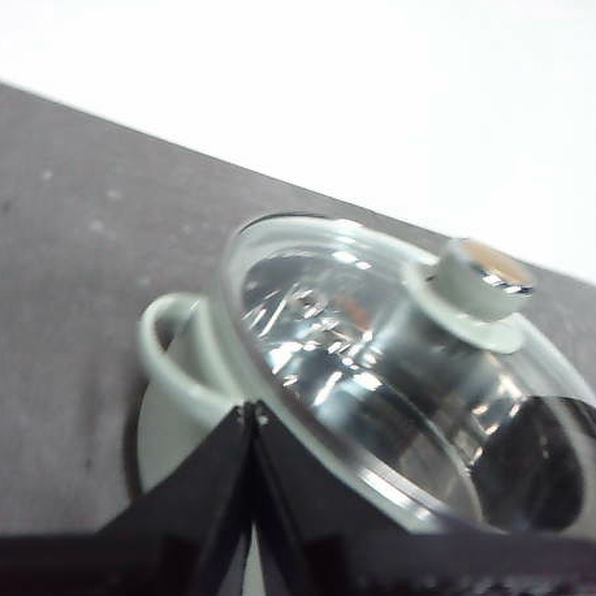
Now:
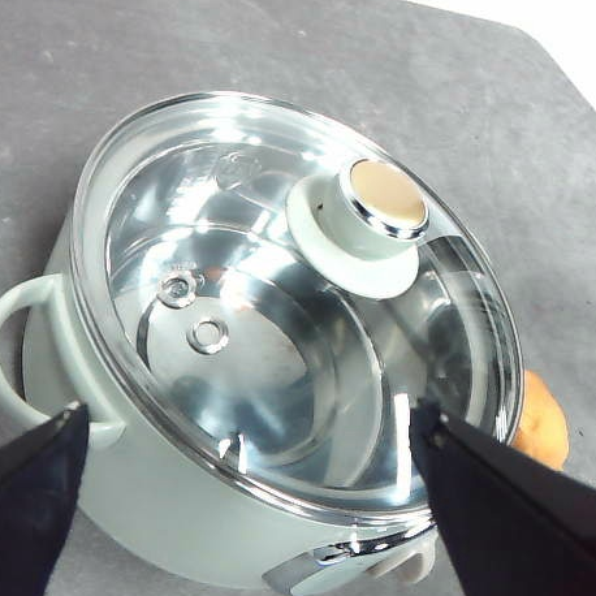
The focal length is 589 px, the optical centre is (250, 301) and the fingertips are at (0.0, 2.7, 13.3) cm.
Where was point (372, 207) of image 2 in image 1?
[484, 267]
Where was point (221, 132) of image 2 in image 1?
[335, 252]
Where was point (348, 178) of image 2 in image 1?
[460, 248]
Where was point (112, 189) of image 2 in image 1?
[250, 260]
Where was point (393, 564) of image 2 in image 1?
out of view
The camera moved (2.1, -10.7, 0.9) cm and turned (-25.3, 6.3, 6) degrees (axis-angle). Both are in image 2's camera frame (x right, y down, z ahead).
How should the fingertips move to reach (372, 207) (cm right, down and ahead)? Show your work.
Match in image 1: (484, 267)
Lens distortion: small
Without the rotation = (484, 267) rotated by (25.3, -6.3, -6) degrees = (419, -38)
Shift in y = -38 - 207 = -245 px
Pixels from centre = -38 - 301 = -339 px
Depth = (focal length * move down - pixels from centre * move ahead) / shift = (589 * (-10.7) - (-339) * 0.9) / (-245) = (-6302.3 - (-305.1)) / (-245) = -5997.2 / (-245) = 24.5 cm
Right of the camera = (x - centre x) * depth / focal length = (372 - 250) * 24.5 / 589 = 5.1 cm
Down from the camera = (y - centre y) * depth / focal length = (207 - 301) * 24.5 / 589 = -3.9 cm
Offset = (right, down, depth) - fingertips = (5.1, -3.9, 24.5) - (0.0, 2.7, 13.3) = (5.1, -6.6, 11.2) cm
Is that point where the fingertips would close? no
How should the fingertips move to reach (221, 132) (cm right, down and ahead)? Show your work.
Match in image 1: (335, 252)
Lens distortion: small
Without the rotation = (335, 252) rotated by (25.3, -6.3, -6) degrees = (255, -44)
Shift in y = -44 - 132 = -176 px
Pixels from centre = -44 - 301 = -345 px
Depth = (focal length * move down - pixels from centre * move ahead) / shift = (589 * (-10.7) - (-345) * 0.9) / (-176) = (-6302.3 - (-310.5)) / (-176) = -5991.8 / (-176) = 34.0 cm
Right of the camera = (x - centre x) * depth / focal length = (221 - 250) * 34.0 / 589 = -1.7 cm
Down from the camera = (y - centre y) * depth / focal length = (132 - 301) * 34.0 / 589 = -9.8 cm
Offset = (right, down, depth) - fingertips = (-1.7, -9.8, 34.0) - (0.0, 2.7, 13.3) = (-1.7, -12.5, 20.7) cm
Is that point where the fingertips would close? no
